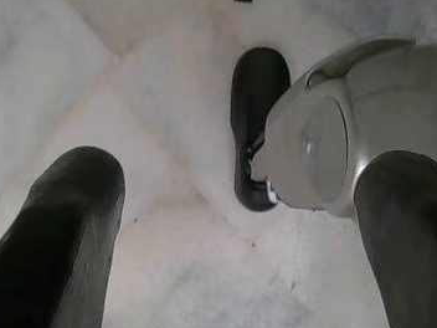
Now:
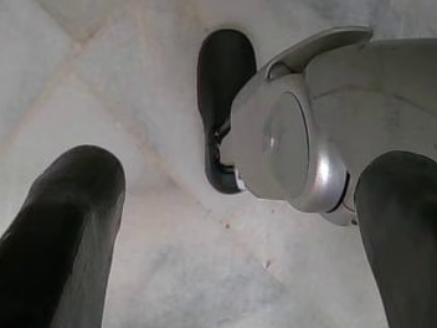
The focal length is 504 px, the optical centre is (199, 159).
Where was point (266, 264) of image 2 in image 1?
[291, 285]
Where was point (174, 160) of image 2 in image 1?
[204, 176]
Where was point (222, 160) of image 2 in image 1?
[253, 176]
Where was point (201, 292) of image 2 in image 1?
[224, 311]
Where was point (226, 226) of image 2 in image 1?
[252, 245]
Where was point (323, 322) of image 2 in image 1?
out of view
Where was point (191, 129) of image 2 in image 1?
[223, 145]
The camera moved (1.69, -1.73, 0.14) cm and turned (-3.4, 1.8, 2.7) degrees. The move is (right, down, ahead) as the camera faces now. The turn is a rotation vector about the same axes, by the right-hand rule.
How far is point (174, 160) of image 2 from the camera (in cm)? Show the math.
Match in image 1: (204, 176)
Lens distortion: small
Without the rotation = (204, 176) rotated by (3.4, -1.8, -2.7) degrees = (188, 146)
Disparity in x = 188 − 174 = 14 px
Pixels from centre = 188 − 199 = -11 px
Depth = (focal length × move right − pixels from centre × move ahead) ÷ disparity = (504 × 1.69 − (-11) × 0.14) ÷ 14 = (851.76 − (-1.54)) ÷ 14 = 853.3 ÷ 14 = 60.9 cm
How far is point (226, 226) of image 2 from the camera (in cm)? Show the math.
Match in image 1: (252, 245)
Lens distortion: small
Without the rotation = (252, 245) rotated by (3.4, -1.8, -2.7) degrees = (239, 212)
Disparity in y = 212 − 226 = -14 px
Pixels from centre = 212 − 159 = 53 px
Depth = (focal length × move down − pixels from centre × move ahead) ÷ disparity = (504 × (-1.73) − 53 × 0.14) ÷ (-14) = (-871.92 − 7.42) ÷ (-14) = -879.34 ÷ (-14) = 62.8 cm
